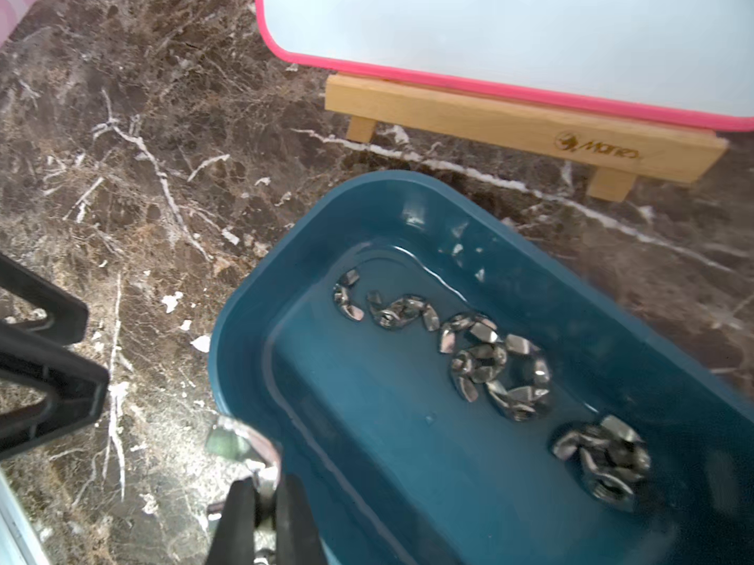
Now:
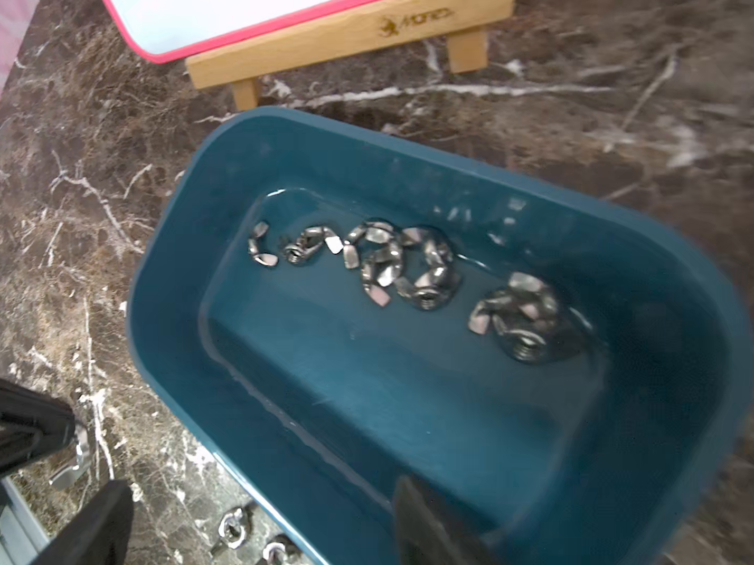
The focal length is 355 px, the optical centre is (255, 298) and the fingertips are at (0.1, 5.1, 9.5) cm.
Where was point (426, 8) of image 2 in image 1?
[618, 143]
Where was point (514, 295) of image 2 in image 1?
[609, 439]
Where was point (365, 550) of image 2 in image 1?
out of view
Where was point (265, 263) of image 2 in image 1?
[351, 315]
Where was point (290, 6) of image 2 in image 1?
[464, 69]
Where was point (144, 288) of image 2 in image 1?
[239, 308]
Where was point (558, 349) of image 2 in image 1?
[634, 499]
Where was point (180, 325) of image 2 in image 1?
[249, 351]
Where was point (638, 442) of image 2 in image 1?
out of view
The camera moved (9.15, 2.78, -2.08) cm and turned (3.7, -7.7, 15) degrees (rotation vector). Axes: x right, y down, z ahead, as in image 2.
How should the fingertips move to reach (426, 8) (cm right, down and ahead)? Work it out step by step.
Match in image 1: (618, 143)
Lens distortion: small
Without the rotation = (618, 143) rotated by (-3.7, 7.7, -15) degrees = (654, 44)
Shift in x = 654 − 426 = 228 px
Pixels from centre = 654 − 255 = 399 px
Depth = (focal length × move right − pixels from centre × move ahead) / shift = (355 × 9.15 − 399 × (-2.08)) / 228 = (3248.25 − (-829.92)) / 228 = 4078.17 / 228 = 17.9 cm
Right of the camera ≈ 8.7 cm
Down from the camera ≈ -13.7 cm
Offset = (right, down, depth) − fingertips = (8.7, -13.7, 17.9) − (0.1, 5.1, 9.5) = (8.6, -18.8, 8.4) cm
Between the fingers? no
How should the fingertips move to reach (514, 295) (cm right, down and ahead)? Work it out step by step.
Match in image 1: (609, 439)
Lens distortion: small
Without the rotation = (609, 439) rotated by (-3.7, 7.7, -15) degrees = (765, 369)
Shift in x = 765 − 514 = 251 px
Pixels from centre = 765 − 255 = 510 px
Depth = (focal length × move right − pixels from centre × move ahead) / shift = (355 × 9.15 − 510 × (-2.08)) / 251 = (3248.25 − (-1060.8)) / 251 = 4309.05 / 251 = 17.2 cm
Right of the camera = (x − centre x) × depth / focal length = (514 − 255) × 17.2 / 355 = 12.5 cm
Down from the camera = (y − centre y) × depth / focal length = (295 − 298) × 17.2 / 355 = -0.1 cm
Offset = (right, down, depth) − fingertips = (12.5, -0.1, 17.2) − (0.1, 5.1, 9.5) = (12.4, -5.2, 7.7) cm
Between the fingers? no
